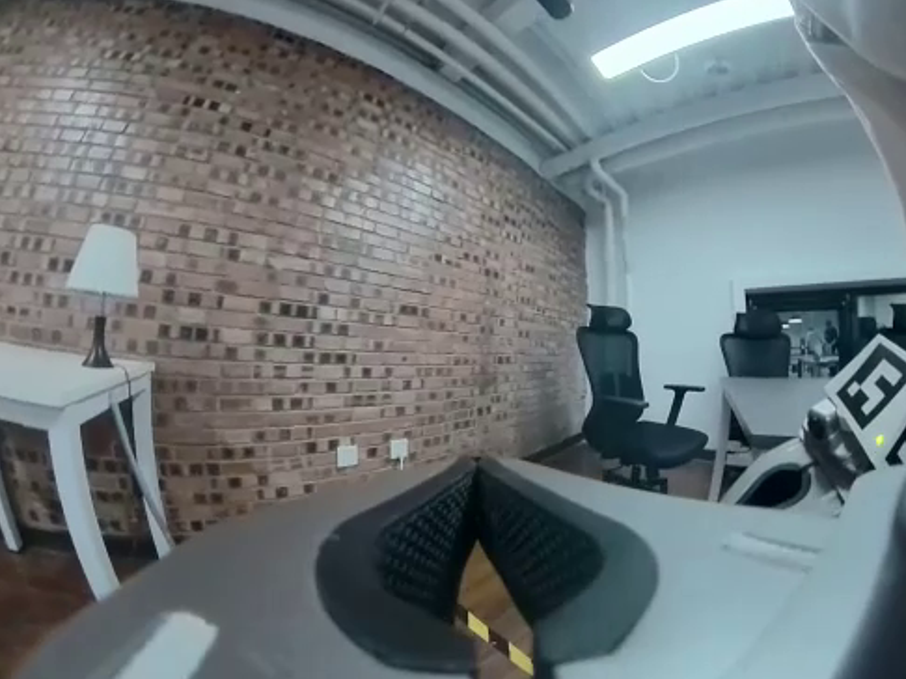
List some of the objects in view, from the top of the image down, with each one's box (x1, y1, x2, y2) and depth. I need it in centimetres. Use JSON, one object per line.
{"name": "black office chair", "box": [576, 304, 708, 492], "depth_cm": 133.6}
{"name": "white wall outlet", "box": [336, 440, 360, 468], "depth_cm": 110.4}

